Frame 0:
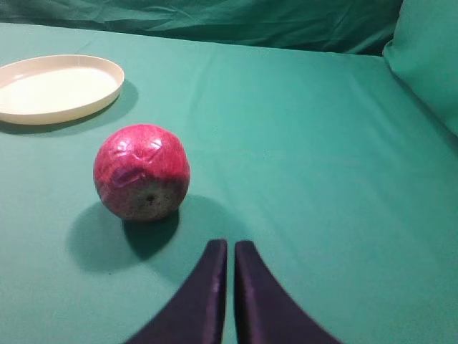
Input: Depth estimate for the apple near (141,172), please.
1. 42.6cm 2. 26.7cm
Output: 2
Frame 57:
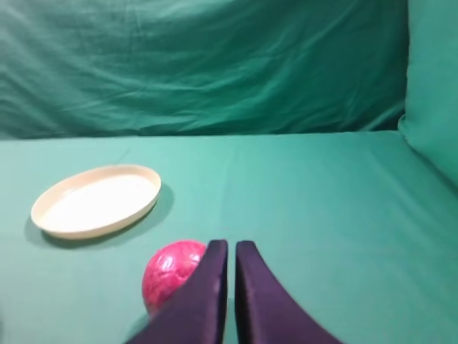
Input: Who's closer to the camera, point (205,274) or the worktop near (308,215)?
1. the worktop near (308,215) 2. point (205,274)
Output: 2
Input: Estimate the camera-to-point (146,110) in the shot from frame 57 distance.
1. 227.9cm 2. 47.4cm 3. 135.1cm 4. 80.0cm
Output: 4
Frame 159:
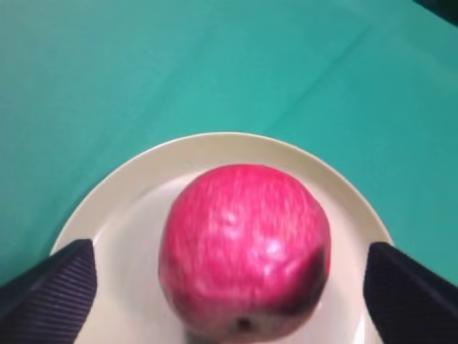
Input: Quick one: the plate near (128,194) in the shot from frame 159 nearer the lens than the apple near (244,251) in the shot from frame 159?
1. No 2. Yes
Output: 1
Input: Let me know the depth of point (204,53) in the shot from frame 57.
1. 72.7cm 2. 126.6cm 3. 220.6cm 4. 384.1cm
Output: 1
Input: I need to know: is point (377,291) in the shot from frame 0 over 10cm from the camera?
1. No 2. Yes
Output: 2
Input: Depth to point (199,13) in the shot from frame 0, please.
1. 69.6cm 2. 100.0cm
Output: 1
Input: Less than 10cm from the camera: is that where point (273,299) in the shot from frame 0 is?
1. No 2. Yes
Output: 2
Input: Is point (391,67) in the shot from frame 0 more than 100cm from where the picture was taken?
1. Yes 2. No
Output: 2
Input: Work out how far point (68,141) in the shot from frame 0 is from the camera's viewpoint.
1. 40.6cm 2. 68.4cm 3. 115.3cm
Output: 1
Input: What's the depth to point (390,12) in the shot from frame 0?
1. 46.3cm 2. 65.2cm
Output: 2
